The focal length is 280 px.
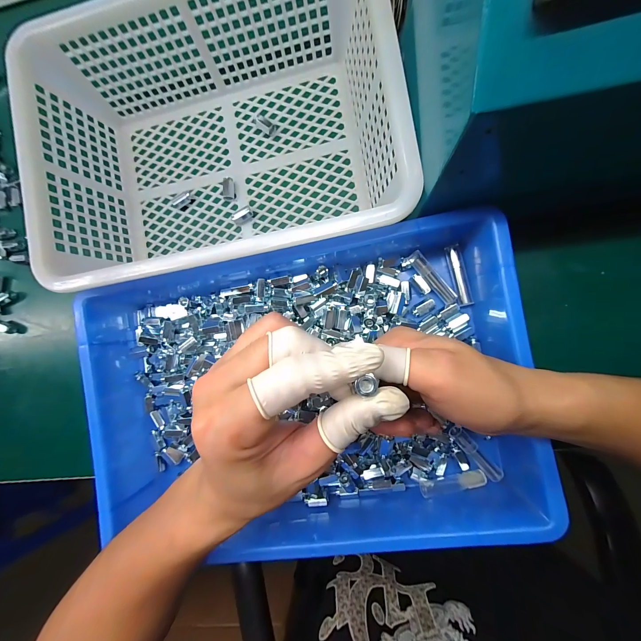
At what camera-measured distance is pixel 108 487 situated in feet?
0.806

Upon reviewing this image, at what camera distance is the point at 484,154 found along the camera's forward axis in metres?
0.208

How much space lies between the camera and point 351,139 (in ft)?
0.933

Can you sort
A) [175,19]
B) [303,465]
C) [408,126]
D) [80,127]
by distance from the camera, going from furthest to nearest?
[80,127] > [175,19] > [408,126] > [303,465]

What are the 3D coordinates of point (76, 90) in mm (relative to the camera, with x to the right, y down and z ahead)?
(-241, -228, 276)

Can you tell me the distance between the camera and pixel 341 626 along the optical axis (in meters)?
0.228

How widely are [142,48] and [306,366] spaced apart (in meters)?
0.342

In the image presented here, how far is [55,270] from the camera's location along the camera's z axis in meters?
0.239

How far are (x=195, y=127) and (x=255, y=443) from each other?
346 mm

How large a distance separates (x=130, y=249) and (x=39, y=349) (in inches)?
6.54

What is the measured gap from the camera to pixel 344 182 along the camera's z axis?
0.286 meters

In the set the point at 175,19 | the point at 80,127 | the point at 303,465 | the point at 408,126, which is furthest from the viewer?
the point at 80,127

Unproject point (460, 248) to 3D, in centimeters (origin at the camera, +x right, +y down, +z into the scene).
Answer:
(13.0, -6.7, 25.9)

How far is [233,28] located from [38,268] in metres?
0.270

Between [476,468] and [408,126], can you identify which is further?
[476,468]

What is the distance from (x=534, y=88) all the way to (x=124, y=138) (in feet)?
1.261

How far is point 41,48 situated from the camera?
0.812ft

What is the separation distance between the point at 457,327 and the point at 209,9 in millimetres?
351

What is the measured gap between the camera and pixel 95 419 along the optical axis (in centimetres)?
24.6

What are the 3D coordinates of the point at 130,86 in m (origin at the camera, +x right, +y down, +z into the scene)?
(-0.194, -0.239, 0.286)

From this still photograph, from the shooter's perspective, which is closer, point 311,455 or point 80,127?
point 311,455

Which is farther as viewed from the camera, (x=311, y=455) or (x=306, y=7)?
(x=306, y=7)

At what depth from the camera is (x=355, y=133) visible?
283 millimetres
